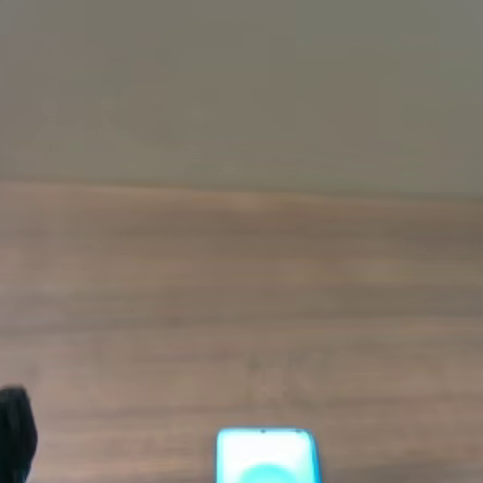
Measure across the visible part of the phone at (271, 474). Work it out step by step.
Real size ~ 6.9 cm
Edges: (217, 474), (319, 474)
Size in the image = 319 - 217 = 102 px
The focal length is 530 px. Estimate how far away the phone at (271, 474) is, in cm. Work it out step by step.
Depth = focal length * real size / size in the image = 530 * 6.9 / 102 = 35.9 cm
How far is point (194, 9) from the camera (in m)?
0.552
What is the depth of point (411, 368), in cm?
47.0
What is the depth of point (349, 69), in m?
0.619
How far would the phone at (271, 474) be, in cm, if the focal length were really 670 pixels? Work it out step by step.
Depth = focal length * real size / size in the image = 670 * 6.9 / 102 = 45.3 cm
